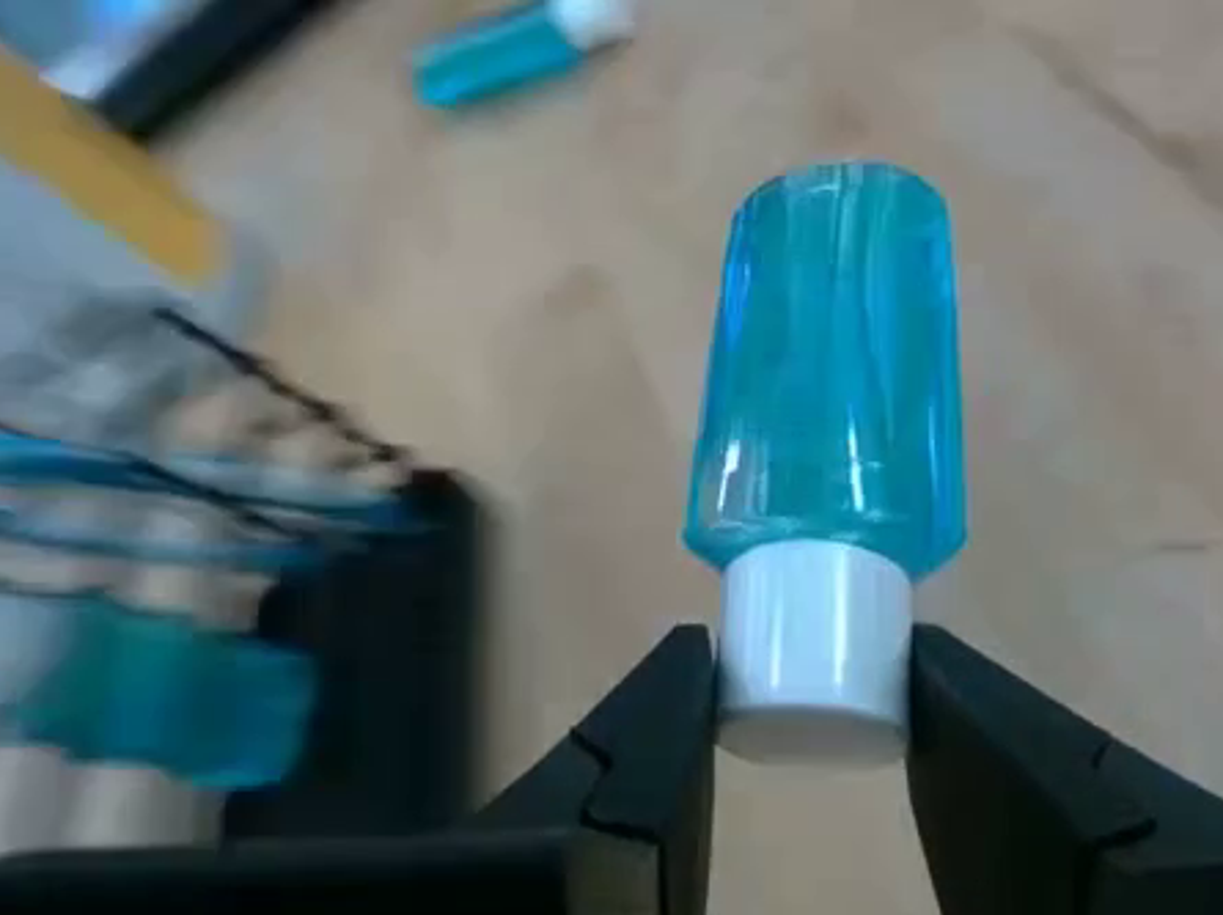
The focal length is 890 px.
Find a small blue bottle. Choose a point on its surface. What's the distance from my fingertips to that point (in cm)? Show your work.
Where the fingertips would meet: pixel (809, 659), depth: about 11.0 cm
Small blue bottle: pixel (825, 479), depth: about 10.6 cm
Ahead = object depth - fingertip depth = 10.6 - 11.0 = -0.4 cm
Right of the fingertips: about 0.2 cm
Down from the fingertips: about -2.2 cm
Total distance = sqrt(ahead^2 + right^2 + down^2) = sqrt((-0.4)^2 + 0.2^2 + (-2.2)^2) = 2.2 cm
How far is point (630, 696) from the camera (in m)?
0.085
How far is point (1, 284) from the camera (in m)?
0.299
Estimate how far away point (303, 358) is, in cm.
33.4
